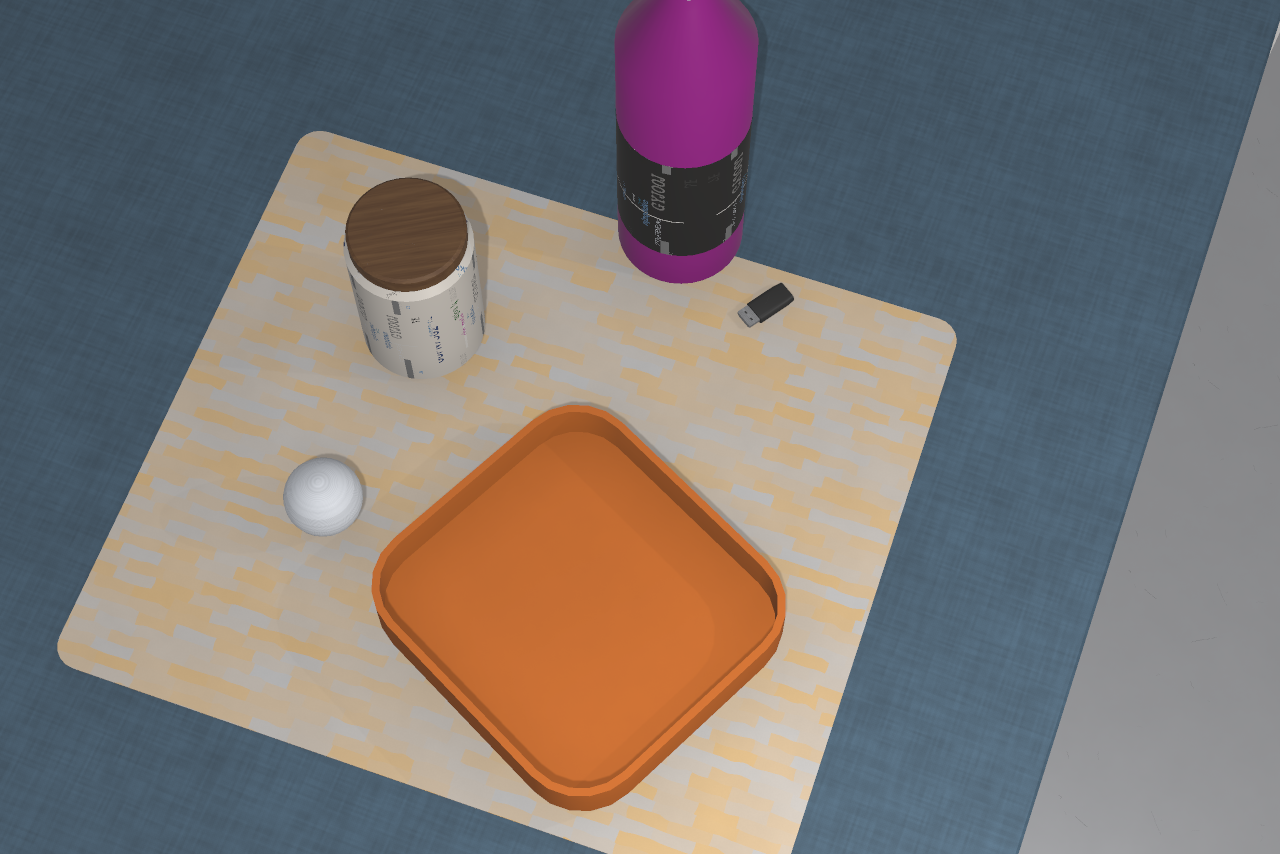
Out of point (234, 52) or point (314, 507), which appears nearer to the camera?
point (314, 507)

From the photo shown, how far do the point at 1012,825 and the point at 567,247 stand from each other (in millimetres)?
501

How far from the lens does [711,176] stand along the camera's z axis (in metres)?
1.43

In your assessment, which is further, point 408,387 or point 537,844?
point 408,387

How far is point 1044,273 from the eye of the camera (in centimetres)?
156.3

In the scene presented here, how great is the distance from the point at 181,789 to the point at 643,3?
0.57 m

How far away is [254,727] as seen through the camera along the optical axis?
1425 mm

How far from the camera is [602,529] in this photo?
147.8 centimetres

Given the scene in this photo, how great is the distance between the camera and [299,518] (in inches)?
56.90

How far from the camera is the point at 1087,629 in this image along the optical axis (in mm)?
1455

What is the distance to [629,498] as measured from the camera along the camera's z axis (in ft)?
4.88

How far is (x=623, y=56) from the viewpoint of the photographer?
4.442ft

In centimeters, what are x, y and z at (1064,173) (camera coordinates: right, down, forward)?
(30.3, -18.1, 159.6)

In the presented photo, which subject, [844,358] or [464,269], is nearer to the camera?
[464,269]

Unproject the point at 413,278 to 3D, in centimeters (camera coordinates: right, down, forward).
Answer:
(-14.2, -9.3, 140.2)

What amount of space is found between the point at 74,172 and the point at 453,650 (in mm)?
459

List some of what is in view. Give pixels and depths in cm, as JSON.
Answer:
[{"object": "ball", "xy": [322, 497], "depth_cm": 143.8}, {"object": "tray", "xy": [579, 606], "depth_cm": 145.6}]

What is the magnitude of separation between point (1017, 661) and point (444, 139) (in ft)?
1.81
